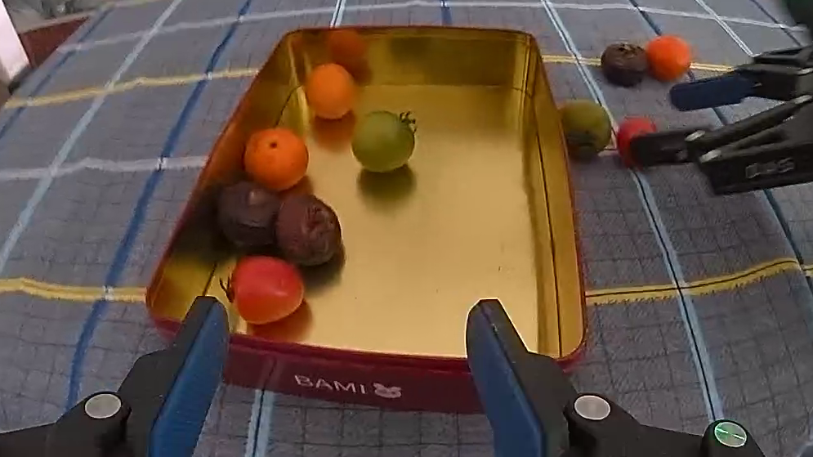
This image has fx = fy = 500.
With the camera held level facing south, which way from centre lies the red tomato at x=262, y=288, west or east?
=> East.
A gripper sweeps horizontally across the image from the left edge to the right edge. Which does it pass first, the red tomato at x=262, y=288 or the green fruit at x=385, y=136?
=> The red tomato.
